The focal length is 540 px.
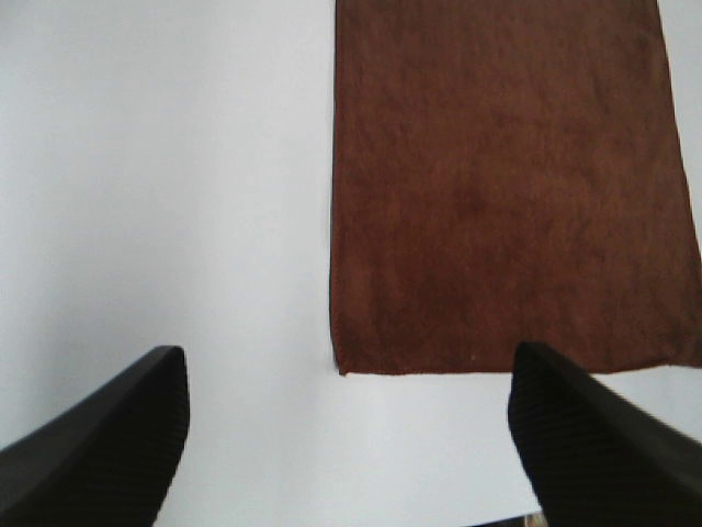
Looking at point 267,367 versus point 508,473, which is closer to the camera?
point 267,367

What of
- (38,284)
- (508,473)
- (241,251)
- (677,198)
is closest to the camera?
(38,284)

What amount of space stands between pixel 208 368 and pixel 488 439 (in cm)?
17.2

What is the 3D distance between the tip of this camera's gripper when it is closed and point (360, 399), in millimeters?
176

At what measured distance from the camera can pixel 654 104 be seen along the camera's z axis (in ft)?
1.53

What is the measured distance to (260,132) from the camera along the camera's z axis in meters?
0.29

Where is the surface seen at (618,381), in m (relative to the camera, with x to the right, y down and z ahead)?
(0.187, 0.099, 0.381)

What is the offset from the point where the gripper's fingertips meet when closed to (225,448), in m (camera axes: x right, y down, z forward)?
(-0.057, 0.065, 0.132)

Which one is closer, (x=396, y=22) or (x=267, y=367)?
(x=267, y=367)

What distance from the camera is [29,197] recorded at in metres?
0.24

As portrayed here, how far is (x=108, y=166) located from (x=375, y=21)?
19.0 centimetres

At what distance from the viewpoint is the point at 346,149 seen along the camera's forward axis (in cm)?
31.4

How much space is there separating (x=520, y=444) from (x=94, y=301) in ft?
0.64

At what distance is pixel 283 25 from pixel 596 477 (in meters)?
0.29

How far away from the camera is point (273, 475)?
26.0 cm

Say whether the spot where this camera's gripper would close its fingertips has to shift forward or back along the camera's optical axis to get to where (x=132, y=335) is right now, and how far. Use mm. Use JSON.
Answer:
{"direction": "forward", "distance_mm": 123}

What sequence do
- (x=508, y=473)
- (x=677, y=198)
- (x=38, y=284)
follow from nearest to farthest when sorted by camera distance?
(x=38, y=284) < (x=508, y=473) < (x=677, y=198)

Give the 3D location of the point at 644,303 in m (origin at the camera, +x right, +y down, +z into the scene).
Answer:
(0.222, 0.048, 0.411)

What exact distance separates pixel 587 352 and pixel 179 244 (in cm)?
27.8

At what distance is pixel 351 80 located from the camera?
0.33 metres

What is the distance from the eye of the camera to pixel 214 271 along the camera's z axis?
0.875ft

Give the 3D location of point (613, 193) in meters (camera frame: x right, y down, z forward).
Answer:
(0.203, -0.035, 0.419)

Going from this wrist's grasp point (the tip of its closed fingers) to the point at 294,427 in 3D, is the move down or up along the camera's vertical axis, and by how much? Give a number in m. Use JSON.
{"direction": "down", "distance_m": 0.061}

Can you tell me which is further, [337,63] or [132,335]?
[337,63]

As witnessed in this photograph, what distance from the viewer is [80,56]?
26.1cm

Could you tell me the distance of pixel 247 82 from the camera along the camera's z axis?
0.977 ft

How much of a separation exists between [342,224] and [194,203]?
8.1 cm
